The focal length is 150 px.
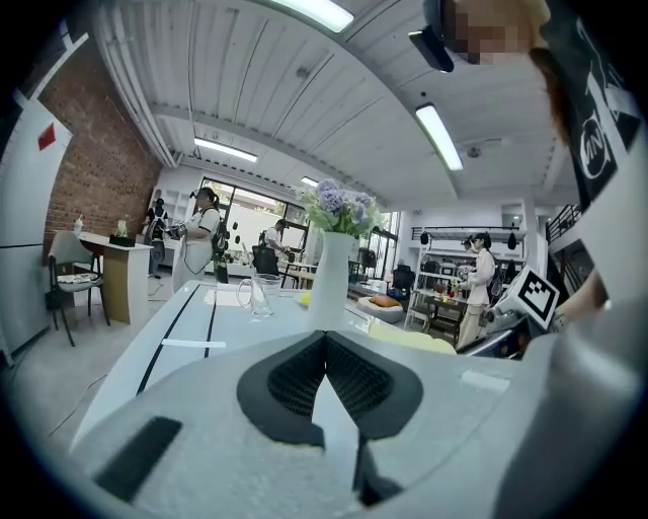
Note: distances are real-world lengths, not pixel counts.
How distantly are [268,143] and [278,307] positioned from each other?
2974 millimetres

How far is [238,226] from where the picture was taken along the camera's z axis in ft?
13.288

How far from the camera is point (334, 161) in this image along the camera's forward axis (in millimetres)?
2834

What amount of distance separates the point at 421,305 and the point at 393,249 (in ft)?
9.859

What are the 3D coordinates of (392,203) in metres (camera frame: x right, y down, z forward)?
(1.945, -1.537, 4.079)

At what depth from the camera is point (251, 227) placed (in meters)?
4.253

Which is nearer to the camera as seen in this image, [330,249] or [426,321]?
[330,249]

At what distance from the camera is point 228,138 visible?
2269mm

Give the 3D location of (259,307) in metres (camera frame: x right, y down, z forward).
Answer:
(-0.171, 0.134, 0.372)

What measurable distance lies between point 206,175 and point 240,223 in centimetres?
165.4

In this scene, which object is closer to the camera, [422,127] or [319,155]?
[422,127]

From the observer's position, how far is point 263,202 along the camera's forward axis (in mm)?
4321

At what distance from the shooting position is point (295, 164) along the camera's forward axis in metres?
3.147

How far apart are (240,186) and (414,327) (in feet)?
17.689

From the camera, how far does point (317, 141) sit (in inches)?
90.59

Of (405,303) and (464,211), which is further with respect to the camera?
(464,211)

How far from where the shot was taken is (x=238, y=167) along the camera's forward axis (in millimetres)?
3423
